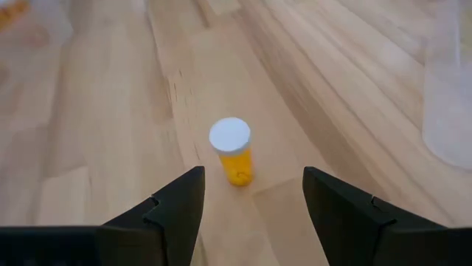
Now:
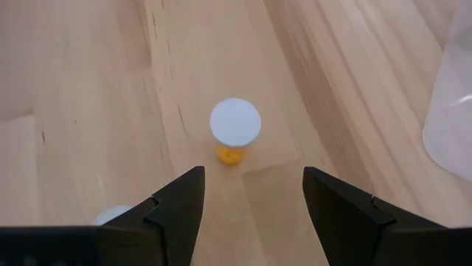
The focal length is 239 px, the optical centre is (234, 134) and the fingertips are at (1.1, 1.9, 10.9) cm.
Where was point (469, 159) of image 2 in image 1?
out of view
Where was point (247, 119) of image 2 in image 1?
[239, 130]
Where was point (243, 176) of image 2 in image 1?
[254, 196]
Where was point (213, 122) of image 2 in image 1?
[213, 138]
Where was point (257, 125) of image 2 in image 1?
[246, 133]
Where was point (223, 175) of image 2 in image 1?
[235, 196]
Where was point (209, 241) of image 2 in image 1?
[225, 257]
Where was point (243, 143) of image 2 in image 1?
[238, 150]
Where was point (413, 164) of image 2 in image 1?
[421, 167]
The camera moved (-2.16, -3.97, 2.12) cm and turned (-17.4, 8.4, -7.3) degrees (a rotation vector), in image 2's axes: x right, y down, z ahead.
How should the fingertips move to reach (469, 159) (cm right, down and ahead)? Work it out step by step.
Match in image 1: out of view, so can't triangulate
Estimated depth ≈ 18.6 cm
Right of the camera ≈ 18.5 cm
Down from the camera ≈ 2.0 cm
Offset = (right, down, depth) - fingertips = (18.5, 2.0, 18.6) - (1.1, 1.9, 10.9) = (17.4, 0.1, 7.7) cm
Between the fingers? no
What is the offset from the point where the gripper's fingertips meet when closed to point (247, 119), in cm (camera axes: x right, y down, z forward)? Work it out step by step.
Match in image 1: (239, 130)
Lens distortion: small
Corrected for the turn = (239, 130) rotated by (17.4, -8.4, 7.3) degrees = (208, 53)
Shift in y = 53 - 119 = -66 px
Pixels from centre = 53 - 134 = -81 px
Depth = (focal length · move down - pixels from centre · move ahead) / shift = (239 · (-3.97) - (-81) · 2.12) / (-66) = (-948.83 - (-171.72)) / (-66) = -777.11 / (-66) = 11.8 cm
Right of the camera = (x - centre x) · depth / focal length = (247 - 234) · 11.8 / 239 = 0.6 cm
Down from the camera = (y - centre y) · depth / focal length = (119 - 134) · 11.8 / 239 = -0.7 cm
Offset = (right, down, depth) - fingertips = (0.6, -0.7, 11.8) - (1.1, 1.9, 10.9) = (-0.5, -2.6, 0.9) cm
Between the fingers? no
